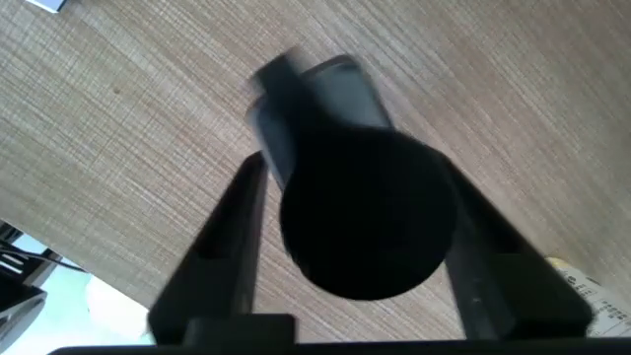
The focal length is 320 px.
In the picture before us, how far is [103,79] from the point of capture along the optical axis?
0.563 ft

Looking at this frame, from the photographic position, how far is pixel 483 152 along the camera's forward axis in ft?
0.64

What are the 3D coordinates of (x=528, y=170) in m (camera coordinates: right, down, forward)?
(0.134, -0.004, 0.200)

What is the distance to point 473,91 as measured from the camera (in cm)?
18.6

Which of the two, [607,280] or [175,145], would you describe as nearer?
[175,145]

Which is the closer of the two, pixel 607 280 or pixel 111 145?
pixel 111 145

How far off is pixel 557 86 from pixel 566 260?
0.387ft

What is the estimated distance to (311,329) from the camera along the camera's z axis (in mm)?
219

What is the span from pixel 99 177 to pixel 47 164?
28 mm

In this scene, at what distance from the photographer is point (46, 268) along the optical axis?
0.60 m

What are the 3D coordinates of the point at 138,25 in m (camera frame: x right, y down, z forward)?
(-0.092, -0.079, 0.166)

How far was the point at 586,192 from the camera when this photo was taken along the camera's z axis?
0.679 feet

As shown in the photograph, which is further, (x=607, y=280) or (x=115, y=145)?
(x=607, y=280)

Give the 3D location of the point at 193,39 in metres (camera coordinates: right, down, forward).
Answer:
(-0.064, -0.072, 0.170)

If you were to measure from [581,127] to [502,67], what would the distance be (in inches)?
2.59

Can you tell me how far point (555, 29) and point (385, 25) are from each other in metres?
0.10

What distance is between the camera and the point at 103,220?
0.626ft

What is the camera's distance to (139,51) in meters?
0.17

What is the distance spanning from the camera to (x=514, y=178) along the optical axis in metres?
0.20

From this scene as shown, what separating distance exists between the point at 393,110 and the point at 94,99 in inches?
6.55

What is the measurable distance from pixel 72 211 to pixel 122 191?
33 millimetres
